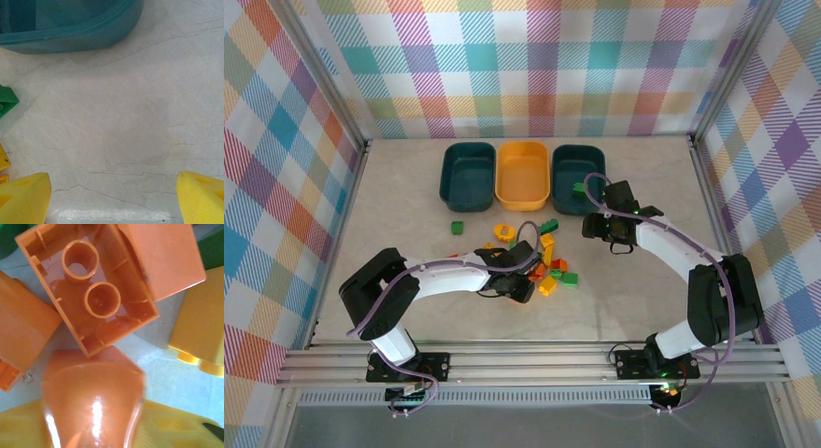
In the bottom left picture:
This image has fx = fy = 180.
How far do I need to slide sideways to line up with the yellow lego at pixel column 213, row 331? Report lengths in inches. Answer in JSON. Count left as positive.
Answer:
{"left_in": -1.9}
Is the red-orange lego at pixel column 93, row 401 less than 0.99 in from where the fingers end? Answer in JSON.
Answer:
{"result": false}
